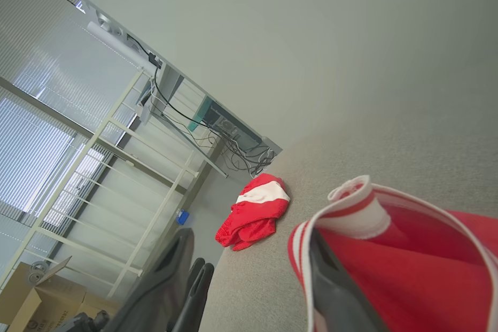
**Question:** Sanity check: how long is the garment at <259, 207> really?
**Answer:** Roughly 16.9 cm.

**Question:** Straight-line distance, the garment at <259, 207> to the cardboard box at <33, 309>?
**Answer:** Roughly 198.1 cm.

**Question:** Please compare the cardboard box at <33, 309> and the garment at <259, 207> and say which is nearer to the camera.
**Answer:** The garment.

